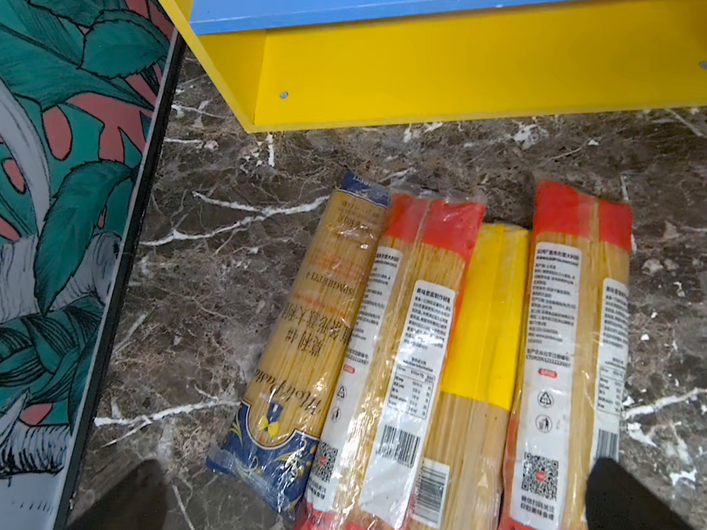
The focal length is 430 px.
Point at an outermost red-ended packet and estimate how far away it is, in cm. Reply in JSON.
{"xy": [564, 426], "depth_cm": 29.7}
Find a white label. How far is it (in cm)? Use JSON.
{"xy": [391, 474], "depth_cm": 30.5}
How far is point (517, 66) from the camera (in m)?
0.446
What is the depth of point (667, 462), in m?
0.317
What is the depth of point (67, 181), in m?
0.427
